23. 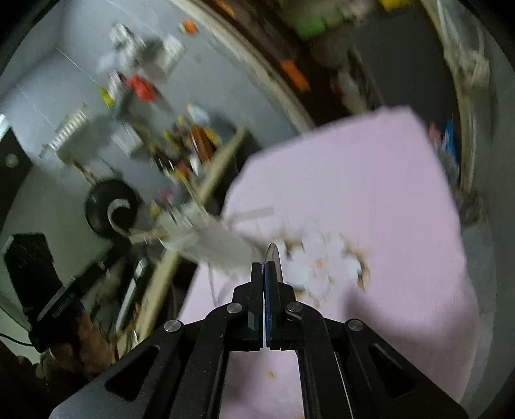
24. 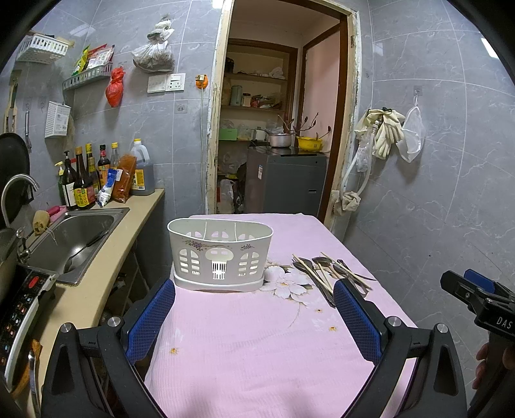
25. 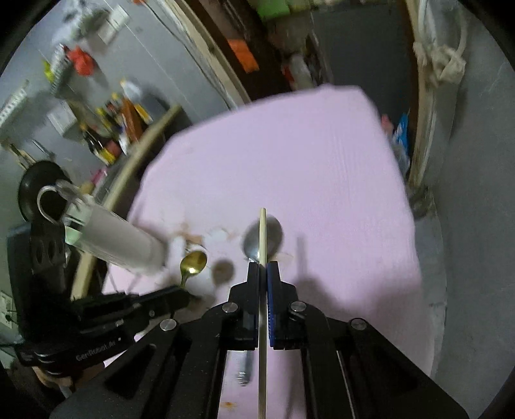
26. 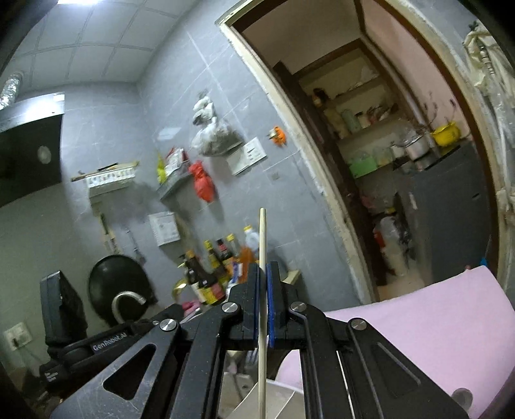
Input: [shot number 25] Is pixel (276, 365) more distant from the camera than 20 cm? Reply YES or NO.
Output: NO.
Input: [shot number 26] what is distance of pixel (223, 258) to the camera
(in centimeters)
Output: 91.8 cm.
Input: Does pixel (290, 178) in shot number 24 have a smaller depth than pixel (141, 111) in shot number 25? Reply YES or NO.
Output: NO.
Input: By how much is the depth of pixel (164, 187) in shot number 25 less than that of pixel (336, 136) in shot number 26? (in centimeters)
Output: 133.0 cm.
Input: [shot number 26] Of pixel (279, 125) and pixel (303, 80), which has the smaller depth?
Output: Pixel (279, 125).
